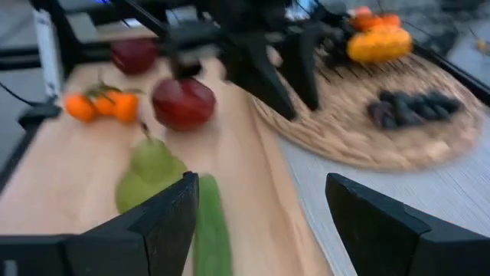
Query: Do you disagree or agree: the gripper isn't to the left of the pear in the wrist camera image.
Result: Agree.
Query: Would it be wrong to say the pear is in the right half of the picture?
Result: Yes.
